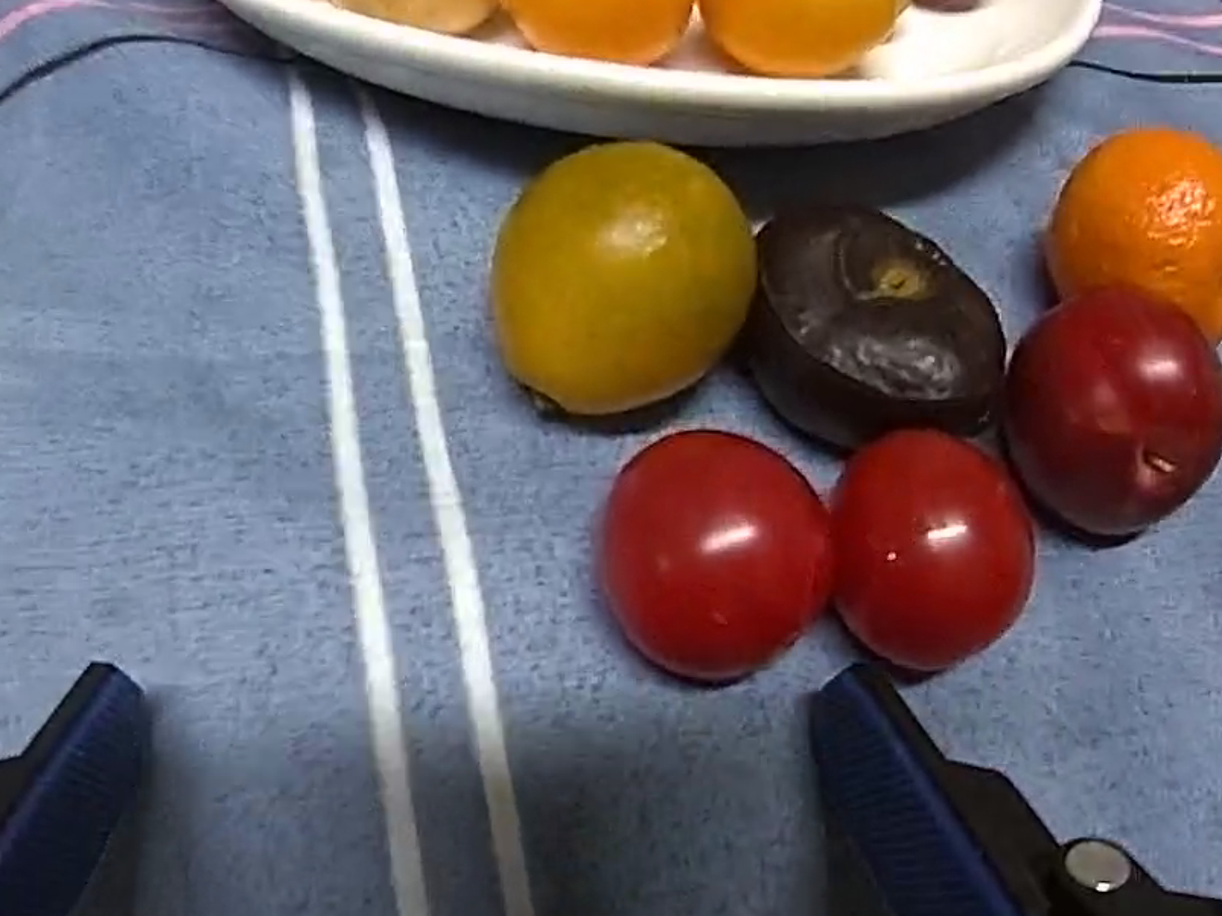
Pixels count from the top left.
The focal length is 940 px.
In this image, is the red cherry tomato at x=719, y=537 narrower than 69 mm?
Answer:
yes
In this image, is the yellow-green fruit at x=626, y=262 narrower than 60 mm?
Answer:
yes
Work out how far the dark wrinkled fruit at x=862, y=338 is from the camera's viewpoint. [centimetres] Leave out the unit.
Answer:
12.9
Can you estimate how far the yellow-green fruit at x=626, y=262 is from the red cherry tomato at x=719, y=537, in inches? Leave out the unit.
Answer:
1.6
